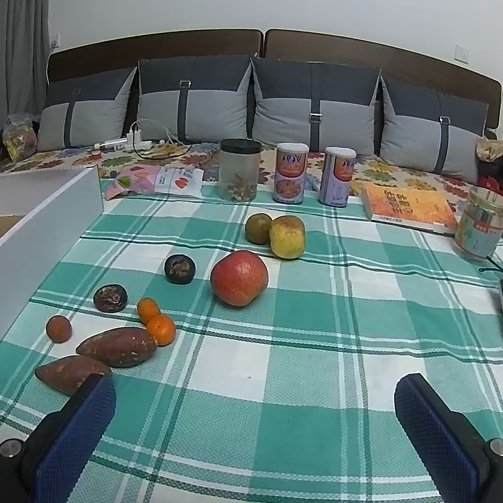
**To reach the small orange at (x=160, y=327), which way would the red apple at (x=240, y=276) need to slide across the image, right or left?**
left

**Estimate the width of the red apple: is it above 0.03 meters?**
yes

